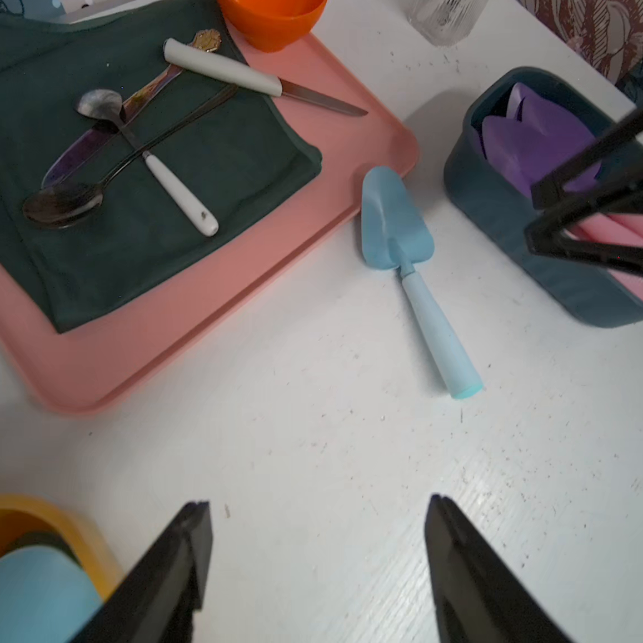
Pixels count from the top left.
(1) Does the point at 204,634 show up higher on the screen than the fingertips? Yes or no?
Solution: No.
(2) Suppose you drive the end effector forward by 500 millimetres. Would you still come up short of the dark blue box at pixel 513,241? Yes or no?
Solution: no
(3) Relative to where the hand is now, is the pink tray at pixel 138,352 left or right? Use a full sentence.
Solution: From the hand's current position, the pink tray at pixel 138,352 is to the left.
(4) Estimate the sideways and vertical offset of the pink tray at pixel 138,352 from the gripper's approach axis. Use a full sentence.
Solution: To line the gripper up with the pink tray at pixel 138,352 in its own frame, it should move 129 millimetres to the left and 63 millimetres down.
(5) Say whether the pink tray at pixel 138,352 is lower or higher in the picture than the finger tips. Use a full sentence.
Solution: The pink tray at pixel 138,352 is higher in the picture.
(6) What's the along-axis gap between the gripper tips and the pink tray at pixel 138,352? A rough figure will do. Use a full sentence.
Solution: Only counting the approach direction, the pink tray at pixel 138,352 is forward of the fingertip plane by 161 millimetres.
